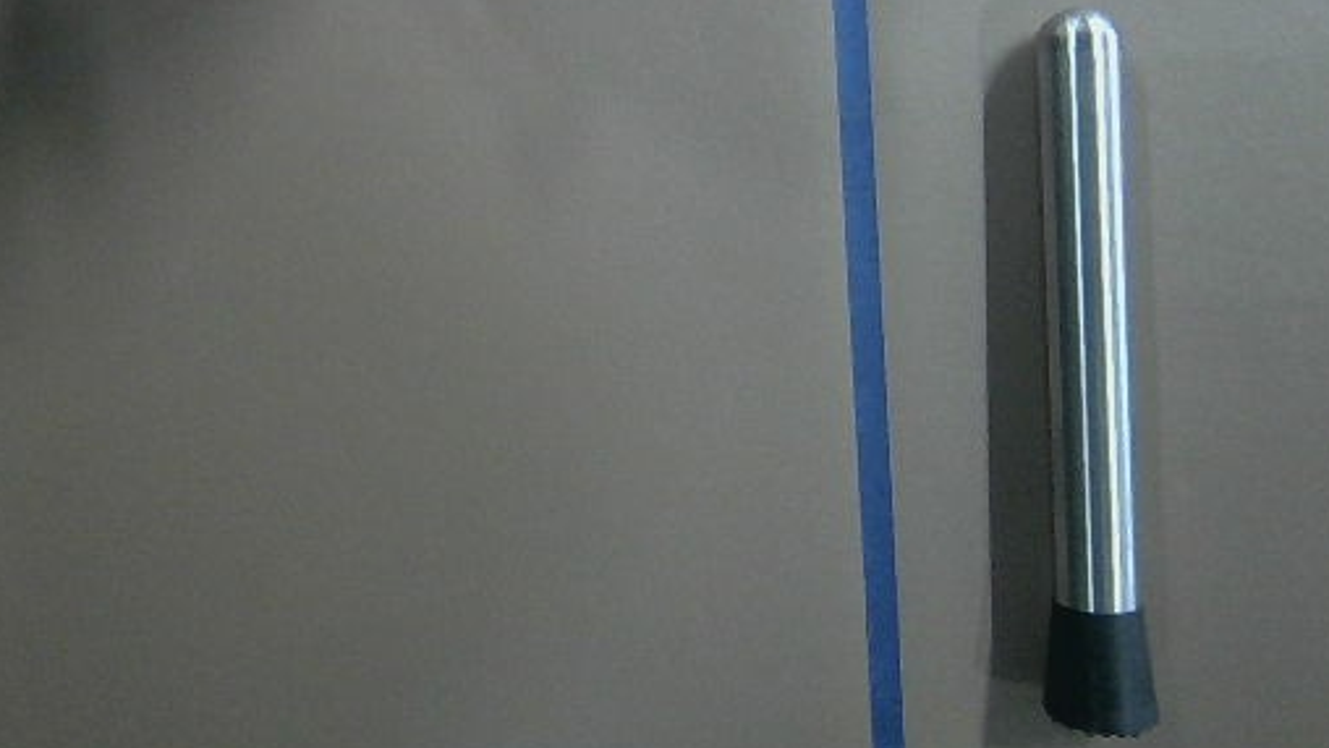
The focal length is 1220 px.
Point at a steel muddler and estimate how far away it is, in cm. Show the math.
Position in the image: (1089, 380)
Edges: (1062, 15), (1102, 735)
Span in pixels = √((1102 − 1062)² + (735 − 15)²) = 721 px
Actual span ≈ 20.8 cm
Distance = focal length × actual span / span in pixels = 1220 × 20.8 / 721 = 35.2 cm
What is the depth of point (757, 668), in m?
0.376
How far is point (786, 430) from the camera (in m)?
0.372
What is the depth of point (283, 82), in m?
0.372
